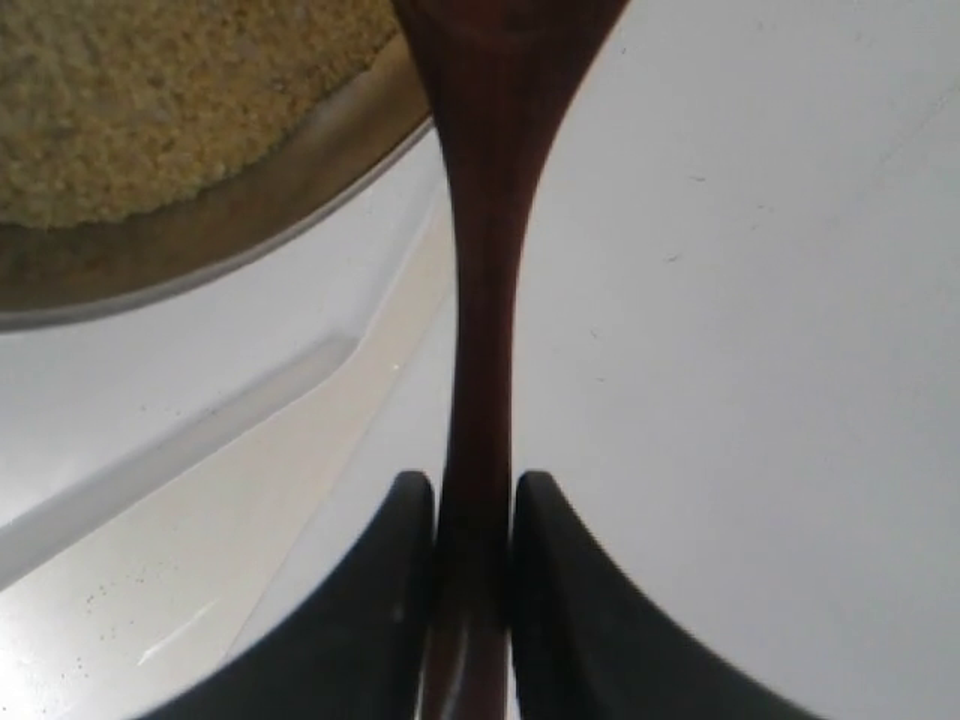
### Does the distance from the fingertips to the wooden spoon at (488,225), in a straight line, come to more than 9.8 centimetres?
No

### As seen in the frame, should the metal bowl at (255,225) be carried up or down to reach the millet at (150,90)?
up

### Which way across the photo must the wooden spoon at (488,225) be dragged so that it reaches the millet at (150,90)? Answer right or left.
left

### Does a move to the right take the gripper away from the metal bowl at (255,225)?
Yes

